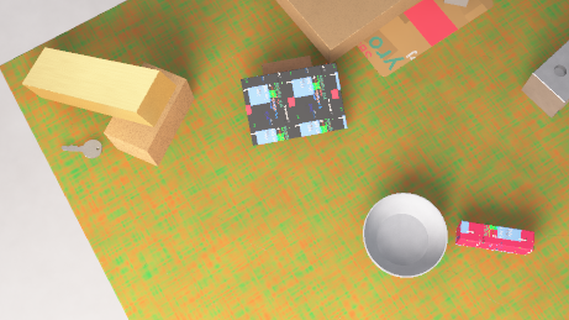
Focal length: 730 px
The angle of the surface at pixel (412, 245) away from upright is 90°.
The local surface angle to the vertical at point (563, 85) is 90°.
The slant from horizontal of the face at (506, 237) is 0°.
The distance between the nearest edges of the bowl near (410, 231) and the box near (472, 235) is 1.7 cm.
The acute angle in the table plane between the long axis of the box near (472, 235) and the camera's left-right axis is 10°.
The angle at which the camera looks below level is 73°.
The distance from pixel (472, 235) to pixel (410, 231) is 8.3 cm.
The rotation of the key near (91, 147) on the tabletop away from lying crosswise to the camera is 13°.
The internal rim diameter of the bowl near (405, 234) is 10.7 cm.
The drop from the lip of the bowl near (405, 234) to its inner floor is 3.4 cm.
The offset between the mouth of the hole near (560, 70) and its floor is 1.0 cm.
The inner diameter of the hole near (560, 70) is 1.8 cm.
